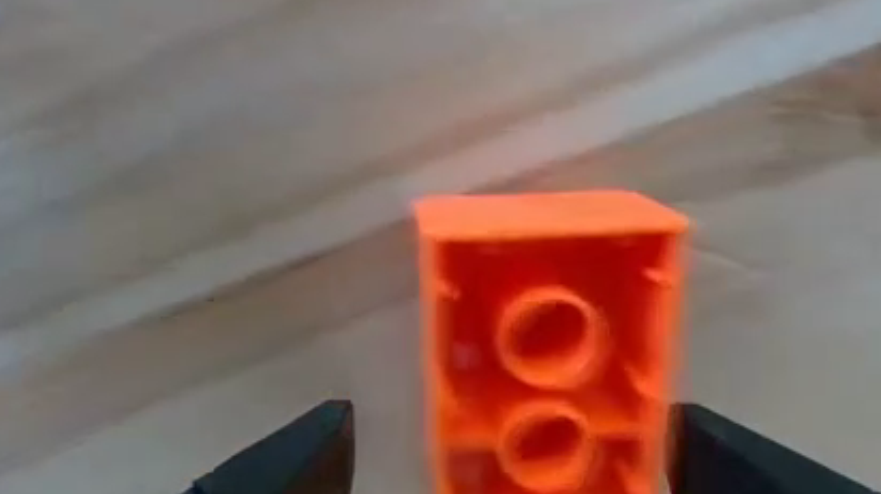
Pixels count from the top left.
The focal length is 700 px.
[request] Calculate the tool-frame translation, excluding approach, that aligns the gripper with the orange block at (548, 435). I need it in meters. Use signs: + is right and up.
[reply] [0.003, 0.006]
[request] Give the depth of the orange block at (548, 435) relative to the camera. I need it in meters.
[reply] 0.098
